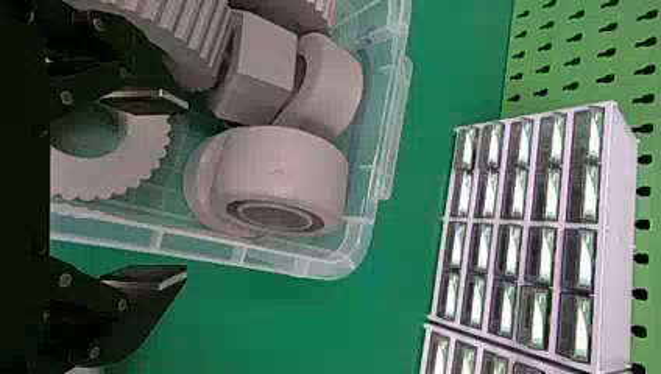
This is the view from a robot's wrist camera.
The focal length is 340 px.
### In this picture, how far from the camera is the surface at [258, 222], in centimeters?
Close to 26.1 cm.

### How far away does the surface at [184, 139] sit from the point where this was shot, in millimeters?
About 309 mm from the camera.

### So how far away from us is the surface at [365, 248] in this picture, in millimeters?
265 mm.

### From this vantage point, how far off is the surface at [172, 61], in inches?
Somewhere near 9.2 in.

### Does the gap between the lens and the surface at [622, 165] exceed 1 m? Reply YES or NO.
NO.

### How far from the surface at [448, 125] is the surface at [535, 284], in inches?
approx 11.3 in

